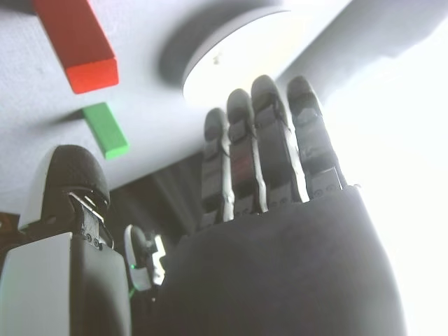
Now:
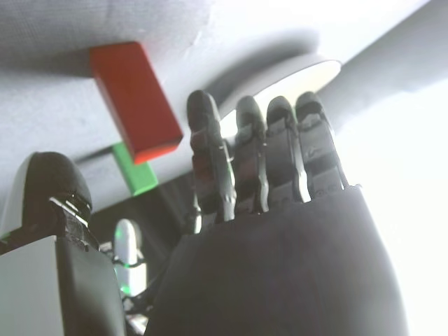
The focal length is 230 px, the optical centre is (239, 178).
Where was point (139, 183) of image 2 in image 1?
[109, 143]
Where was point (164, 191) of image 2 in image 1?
[159, 179]
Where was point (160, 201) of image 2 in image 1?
[156, 190]
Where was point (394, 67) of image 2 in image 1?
[370, 30]
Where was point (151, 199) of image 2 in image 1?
[146, 187]
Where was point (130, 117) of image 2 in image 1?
[59, 37]
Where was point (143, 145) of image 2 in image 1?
[71, 61]
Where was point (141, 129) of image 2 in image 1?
[70, 47]
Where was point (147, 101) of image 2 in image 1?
[77, 24]
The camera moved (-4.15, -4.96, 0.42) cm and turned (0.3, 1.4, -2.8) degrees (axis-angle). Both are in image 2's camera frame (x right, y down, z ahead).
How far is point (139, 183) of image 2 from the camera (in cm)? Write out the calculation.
Same point in image 1: (109, 143)
Lens distortion: small
With the camera's turn undone = (109, 143) rotated by (-0.3, -1.4, 2.8) degrees = (103, 137)
Shift in y = 137 − 183 = -46 px
Pixels from centre = 137 − 178 = -41 px
Depth = (focal length × move down − pixels from centre × move ahead) / shift = (230 × (-4.96) − (-41) × 0.42) / (-46) = (-1140.8 − (-17.22)) / (-46) = -1123.58 / (-46) = 24.4 cm
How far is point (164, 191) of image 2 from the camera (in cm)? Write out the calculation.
Same point in image 1: (159, 179)
Lens distortion: small
With the camera's turn undone = (159, 179) rotated by (-0.3, -1.4, 2.8) degrees = (153, 176)
Shift in y = 176 − 191 = -15 px
Pixels from centre = 176 − 178 = -2 px
Depth = (focal length × move down − pixels from centre × move ahead) / shift = (230 × (-4.96) − (-2) × 0.42) / (-15) = (-1140.8 − (-0.84)) / (-15) = -1139.96 / (-15) = 76.0 cm
